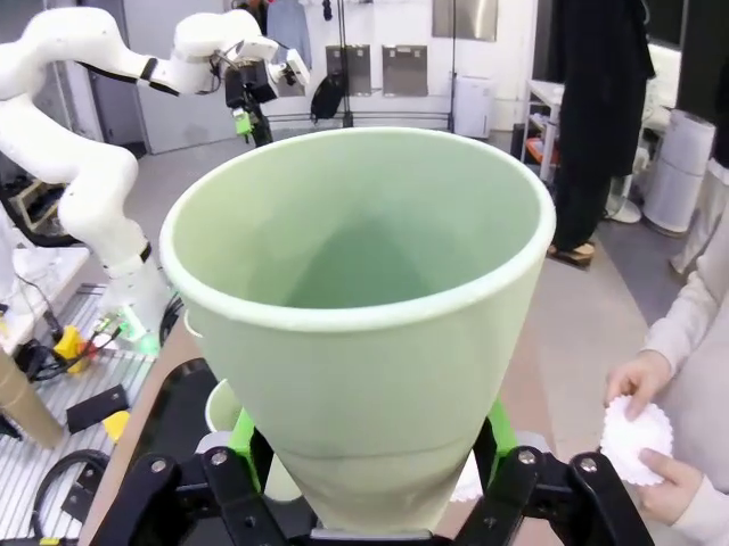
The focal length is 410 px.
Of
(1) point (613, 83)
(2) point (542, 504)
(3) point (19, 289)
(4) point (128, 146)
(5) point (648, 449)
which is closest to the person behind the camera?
(2) point (542, 504)

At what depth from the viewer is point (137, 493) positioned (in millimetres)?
79

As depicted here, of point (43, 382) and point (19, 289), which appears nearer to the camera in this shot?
point (43, 382)

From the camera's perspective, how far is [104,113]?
3825mm

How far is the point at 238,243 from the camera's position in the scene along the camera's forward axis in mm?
107

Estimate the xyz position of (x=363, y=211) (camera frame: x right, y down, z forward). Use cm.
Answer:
(-0.1, -2.3, 12.4)

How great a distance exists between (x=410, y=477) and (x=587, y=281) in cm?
229.2

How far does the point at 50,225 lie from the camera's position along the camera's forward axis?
7.608 feet

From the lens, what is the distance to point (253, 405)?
83mm

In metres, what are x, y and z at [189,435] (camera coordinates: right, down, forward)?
(-0.238, 0.201, 0.497)

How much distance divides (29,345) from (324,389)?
106.3 centimetres

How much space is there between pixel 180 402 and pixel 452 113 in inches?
150.51

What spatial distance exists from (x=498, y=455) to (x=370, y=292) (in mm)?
66

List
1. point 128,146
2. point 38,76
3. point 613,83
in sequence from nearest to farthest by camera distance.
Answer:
point 38,76 → point 613,83 → point 128,146

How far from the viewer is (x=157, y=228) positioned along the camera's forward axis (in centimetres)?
270.2

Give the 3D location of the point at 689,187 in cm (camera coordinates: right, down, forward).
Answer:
(216.2, -66.3, 210.8)

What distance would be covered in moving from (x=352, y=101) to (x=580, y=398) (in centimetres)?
338.7

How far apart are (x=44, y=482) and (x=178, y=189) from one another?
3.04 metres

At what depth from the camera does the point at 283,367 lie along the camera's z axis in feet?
0.21

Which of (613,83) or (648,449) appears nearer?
(648,449)

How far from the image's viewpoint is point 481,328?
0.06 m

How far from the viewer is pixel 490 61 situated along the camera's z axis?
11.378ft

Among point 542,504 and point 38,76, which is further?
point 38,76
